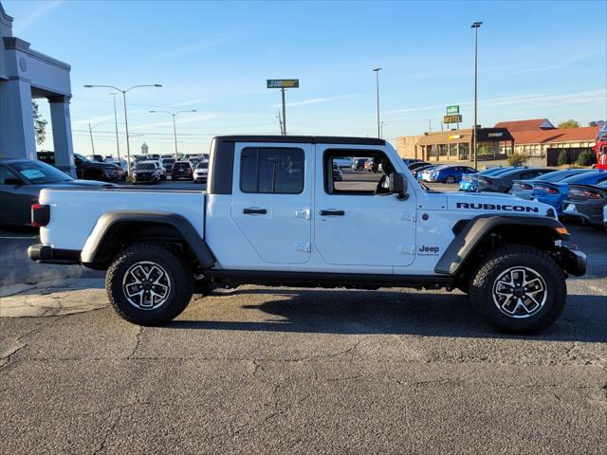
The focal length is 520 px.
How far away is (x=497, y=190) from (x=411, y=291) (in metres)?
13.8

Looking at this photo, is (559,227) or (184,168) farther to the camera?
(184,168)

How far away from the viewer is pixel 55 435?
10.5ft

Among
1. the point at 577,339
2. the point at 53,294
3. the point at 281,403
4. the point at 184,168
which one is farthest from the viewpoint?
the point at 184,168

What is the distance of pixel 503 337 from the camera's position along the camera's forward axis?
16.5 feet

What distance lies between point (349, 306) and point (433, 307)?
985 millimetres

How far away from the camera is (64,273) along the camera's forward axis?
26.7 ft

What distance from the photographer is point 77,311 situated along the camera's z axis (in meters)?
5.95

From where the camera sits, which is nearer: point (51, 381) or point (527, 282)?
point (51, 381)

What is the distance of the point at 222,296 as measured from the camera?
260 inches

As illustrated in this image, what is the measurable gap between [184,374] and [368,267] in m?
2.06

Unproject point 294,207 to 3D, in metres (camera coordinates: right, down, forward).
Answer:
(-0.09, -0.20, 5.21)

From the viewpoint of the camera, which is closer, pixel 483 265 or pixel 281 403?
pixel 281 403

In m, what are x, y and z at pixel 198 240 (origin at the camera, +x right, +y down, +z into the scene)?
(-1.04, 0.13, 5.18)

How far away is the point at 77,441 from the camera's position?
314 cm

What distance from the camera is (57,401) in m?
3.66

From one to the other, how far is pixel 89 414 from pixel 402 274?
120 inches

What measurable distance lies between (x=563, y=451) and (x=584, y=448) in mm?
138

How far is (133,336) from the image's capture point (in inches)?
198

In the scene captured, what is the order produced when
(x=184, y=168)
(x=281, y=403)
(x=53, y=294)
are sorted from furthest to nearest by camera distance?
(x=184, y=168)
(x=53, y=294)
(x=281, y=403)

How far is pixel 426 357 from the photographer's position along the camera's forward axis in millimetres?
4488

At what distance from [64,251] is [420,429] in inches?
160

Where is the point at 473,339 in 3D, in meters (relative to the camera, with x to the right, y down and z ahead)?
(1.61, 1.06, 4.96)
